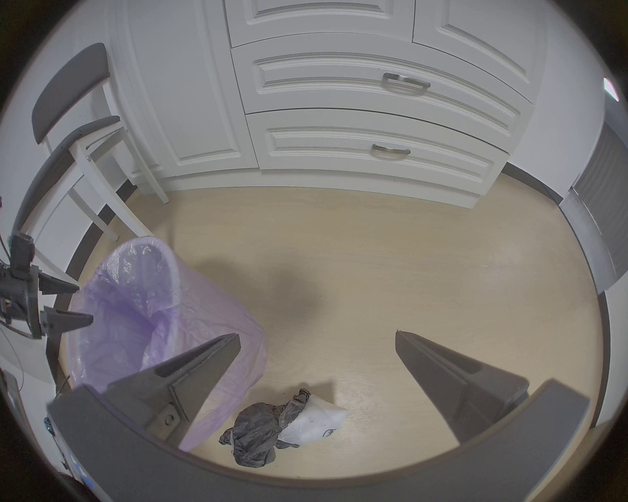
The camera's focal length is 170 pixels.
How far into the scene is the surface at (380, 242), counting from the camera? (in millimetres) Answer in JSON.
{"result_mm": 436}
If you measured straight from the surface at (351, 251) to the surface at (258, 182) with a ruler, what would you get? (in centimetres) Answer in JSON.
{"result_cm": 42.1}
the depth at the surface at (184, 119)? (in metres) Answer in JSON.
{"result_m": 0.358}
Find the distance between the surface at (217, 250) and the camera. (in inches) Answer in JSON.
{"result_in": 17.4}
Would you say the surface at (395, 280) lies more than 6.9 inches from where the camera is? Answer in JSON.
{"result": true}
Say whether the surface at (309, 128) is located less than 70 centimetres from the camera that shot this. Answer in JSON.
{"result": true}
